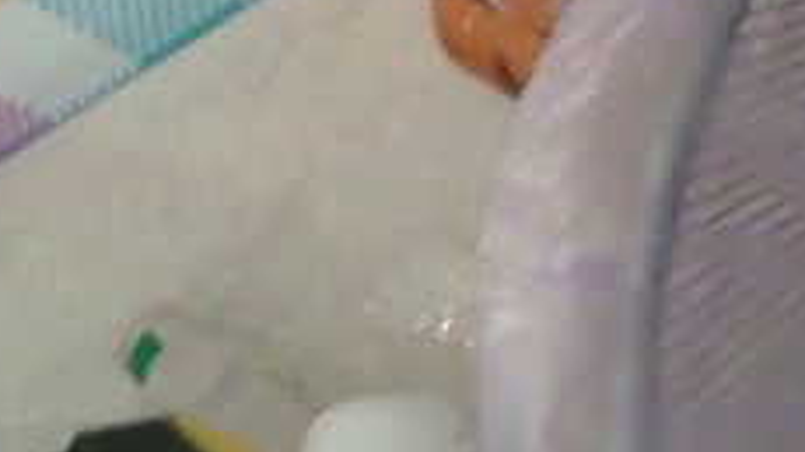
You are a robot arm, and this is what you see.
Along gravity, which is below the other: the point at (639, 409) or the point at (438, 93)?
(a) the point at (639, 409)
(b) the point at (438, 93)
b
